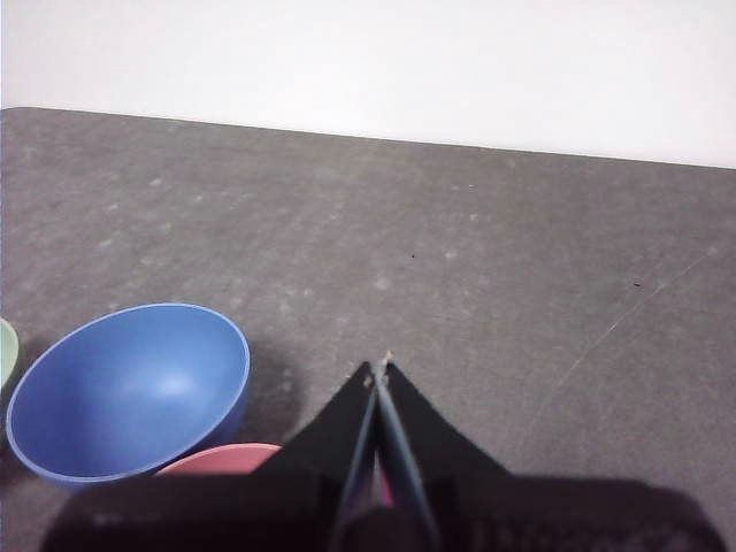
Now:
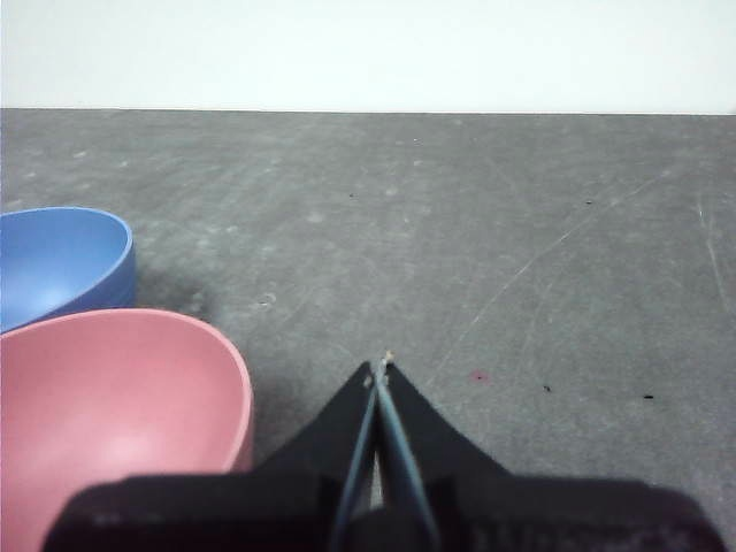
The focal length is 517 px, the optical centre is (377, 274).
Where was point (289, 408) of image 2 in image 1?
hidden
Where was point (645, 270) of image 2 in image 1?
[686, 376]
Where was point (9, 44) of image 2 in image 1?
[77, 52]
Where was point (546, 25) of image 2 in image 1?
[608, 75]
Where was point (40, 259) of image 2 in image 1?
[159, 344]
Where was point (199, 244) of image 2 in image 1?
[281, 309]
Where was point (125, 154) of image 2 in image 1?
[198, 186]
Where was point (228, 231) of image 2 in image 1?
[304, 295]
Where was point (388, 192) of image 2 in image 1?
[447, 255]
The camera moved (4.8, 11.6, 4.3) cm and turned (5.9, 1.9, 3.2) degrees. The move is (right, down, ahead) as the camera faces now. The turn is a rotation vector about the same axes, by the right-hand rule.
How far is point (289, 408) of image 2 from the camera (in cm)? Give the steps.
In image 1: hidden, so can't triangulate
Depth by eye ≈ 28.9 cm
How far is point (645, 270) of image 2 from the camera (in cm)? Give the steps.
In image 1: (686, 376)
Lens distortion: small
Without the rotation = (686, 376) rotated by (-5.9, -1.9, -3.2) degrees = (677, 413)
Parallax in y = 413 − 270 = 143 px
Pixels from centre = 413 − 274 = 139 px
Depth = (focal length × move down − pixels from centre × move ahead) / parallax = (517 × 11.6 − 139 × 4.3) / 143 = (5997.2 − 597.7) / 143 = 5399.5 / 143 = 37.8 cm
